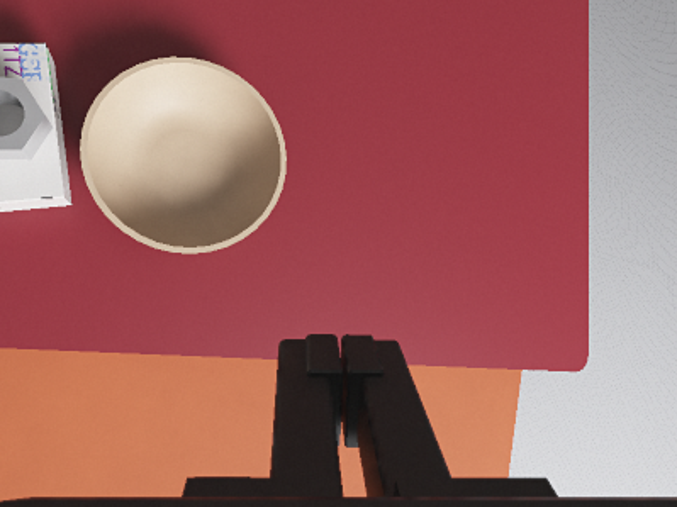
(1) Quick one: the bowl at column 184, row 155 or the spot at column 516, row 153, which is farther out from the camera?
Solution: spot at column 516, row 153
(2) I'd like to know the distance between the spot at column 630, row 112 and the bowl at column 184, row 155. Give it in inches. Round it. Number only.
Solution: 74
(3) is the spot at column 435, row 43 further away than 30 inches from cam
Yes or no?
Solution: No.
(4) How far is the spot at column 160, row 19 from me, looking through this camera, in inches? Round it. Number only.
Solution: 10
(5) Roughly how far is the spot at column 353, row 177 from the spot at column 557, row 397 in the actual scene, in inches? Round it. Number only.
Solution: 56
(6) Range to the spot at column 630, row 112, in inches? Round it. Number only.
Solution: 66
